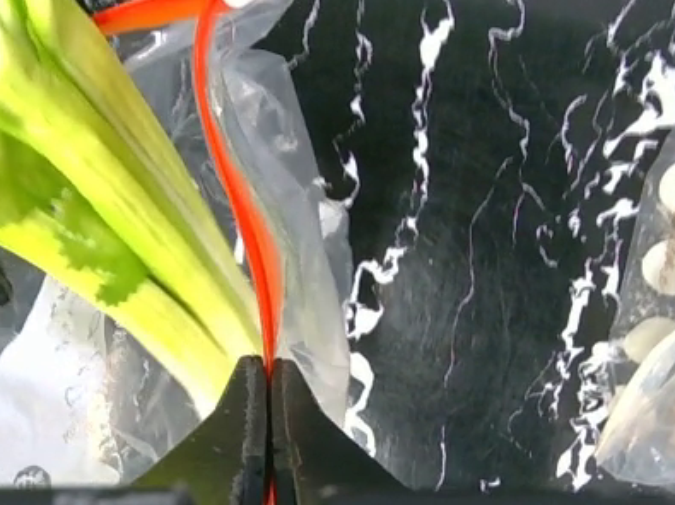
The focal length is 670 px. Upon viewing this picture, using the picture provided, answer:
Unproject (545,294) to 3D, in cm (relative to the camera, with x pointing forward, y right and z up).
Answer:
(38.2, 11.5, -2.4)

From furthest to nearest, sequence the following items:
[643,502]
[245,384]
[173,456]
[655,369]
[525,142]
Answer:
[525,142] > [655,369] > [245,384] > [173,456] > [643,502]

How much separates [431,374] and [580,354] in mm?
82

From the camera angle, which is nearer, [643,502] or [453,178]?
[643,502]

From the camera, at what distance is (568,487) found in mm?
386

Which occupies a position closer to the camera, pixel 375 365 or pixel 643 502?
pixel 643 502

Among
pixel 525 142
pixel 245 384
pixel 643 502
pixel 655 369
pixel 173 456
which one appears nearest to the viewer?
pixel 643 502

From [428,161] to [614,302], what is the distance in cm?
12.9

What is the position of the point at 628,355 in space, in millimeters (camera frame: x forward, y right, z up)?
(375, 157, -57)

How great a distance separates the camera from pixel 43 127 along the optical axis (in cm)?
13.4

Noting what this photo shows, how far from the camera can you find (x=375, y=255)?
0.382m

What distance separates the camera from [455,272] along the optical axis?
38.2 cm

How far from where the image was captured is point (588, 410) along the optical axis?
0.383 metres

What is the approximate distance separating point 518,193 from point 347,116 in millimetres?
103

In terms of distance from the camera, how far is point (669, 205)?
0.363 meters

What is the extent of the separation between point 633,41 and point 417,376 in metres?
0.215

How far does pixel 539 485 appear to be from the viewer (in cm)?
38.5

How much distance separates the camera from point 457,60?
0.379 meters

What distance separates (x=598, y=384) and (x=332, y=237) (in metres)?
0.170

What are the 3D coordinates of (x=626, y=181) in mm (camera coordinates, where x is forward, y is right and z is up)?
(380, 156, 38)

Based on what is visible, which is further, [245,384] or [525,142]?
[525,142]

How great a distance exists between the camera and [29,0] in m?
0.132
